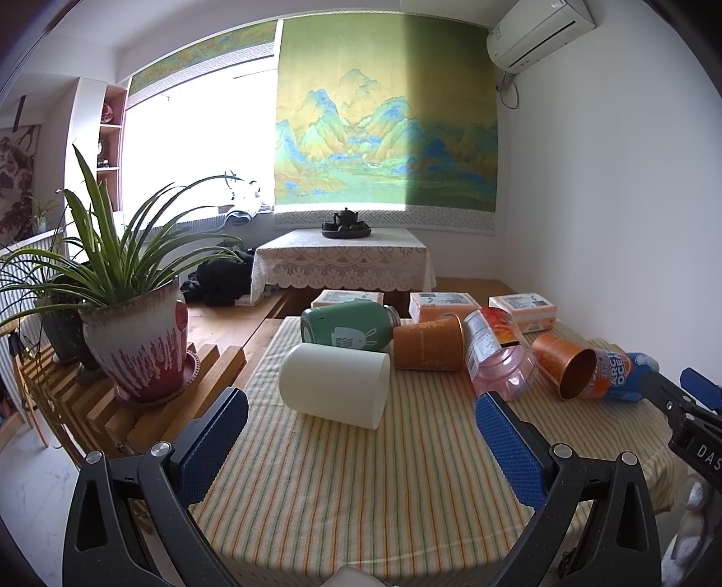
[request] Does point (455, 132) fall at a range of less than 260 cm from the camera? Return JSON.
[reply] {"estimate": true}
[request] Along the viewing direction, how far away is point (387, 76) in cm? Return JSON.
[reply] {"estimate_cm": 128.9}
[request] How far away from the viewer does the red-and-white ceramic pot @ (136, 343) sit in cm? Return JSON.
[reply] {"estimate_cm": 22.3}
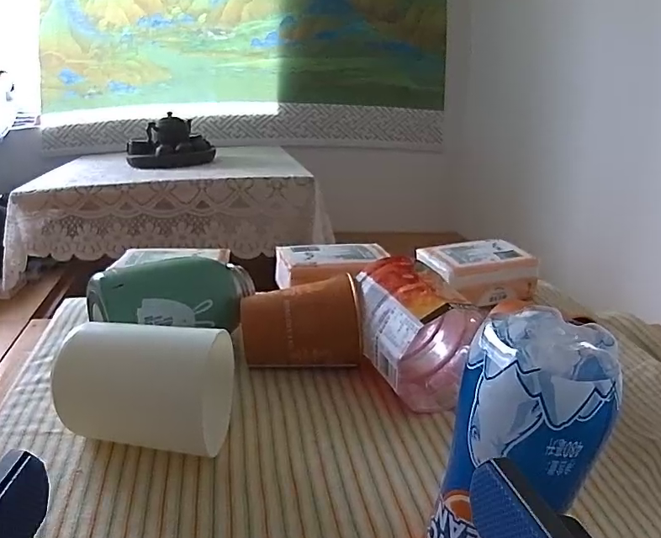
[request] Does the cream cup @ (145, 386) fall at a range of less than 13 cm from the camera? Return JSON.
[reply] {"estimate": false}
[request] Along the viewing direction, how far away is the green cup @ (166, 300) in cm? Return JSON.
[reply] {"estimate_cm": 34.7}
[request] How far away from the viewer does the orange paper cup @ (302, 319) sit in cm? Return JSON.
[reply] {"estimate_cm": 35.9}
